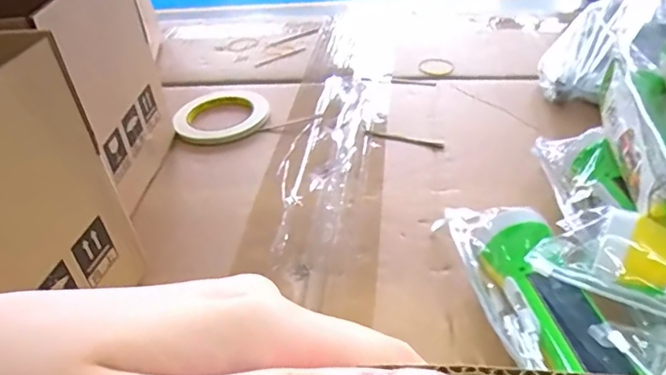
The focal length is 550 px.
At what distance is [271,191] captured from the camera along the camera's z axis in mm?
527

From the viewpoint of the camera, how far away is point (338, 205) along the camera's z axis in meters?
0.489

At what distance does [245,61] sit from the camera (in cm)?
79.8

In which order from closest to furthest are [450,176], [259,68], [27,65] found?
[27,65], [450,176], [259,68]

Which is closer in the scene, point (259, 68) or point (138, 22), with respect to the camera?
point (138, 22)

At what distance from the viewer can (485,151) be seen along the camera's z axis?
1.816 feet

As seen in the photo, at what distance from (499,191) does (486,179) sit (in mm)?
19

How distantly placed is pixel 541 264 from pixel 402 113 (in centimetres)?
30.9

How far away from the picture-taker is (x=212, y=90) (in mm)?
707

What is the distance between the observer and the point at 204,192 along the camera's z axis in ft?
1.720

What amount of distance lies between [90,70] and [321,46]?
1.172ft

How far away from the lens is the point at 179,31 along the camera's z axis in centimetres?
94.3

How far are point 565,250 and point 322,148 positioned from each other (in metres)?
0.292

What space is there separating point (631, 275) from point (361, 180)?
0.823 feet

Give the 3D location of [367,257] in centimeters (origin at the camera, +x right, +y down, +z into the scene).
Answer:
(2.7, 5.5, 43.0)

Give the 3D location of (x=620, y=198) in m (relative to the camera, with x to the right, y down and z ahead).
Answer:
(0.221, 0.008, 0.421)

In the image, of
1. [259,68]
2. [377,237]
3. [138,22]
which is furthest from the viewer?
[259,68]

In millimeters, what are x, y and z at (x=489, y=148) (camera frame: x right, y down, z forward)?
(159, -40, 558)

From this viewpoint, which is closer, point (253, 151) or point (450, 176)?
point (450, 176)

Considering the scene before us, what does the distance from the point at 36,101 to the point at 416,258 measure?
283mm

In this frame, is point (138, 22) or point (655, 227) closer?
point (655, 227)

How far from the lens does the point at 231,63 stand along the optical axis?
79.1cm

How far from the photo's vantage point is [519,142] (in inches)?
22.30
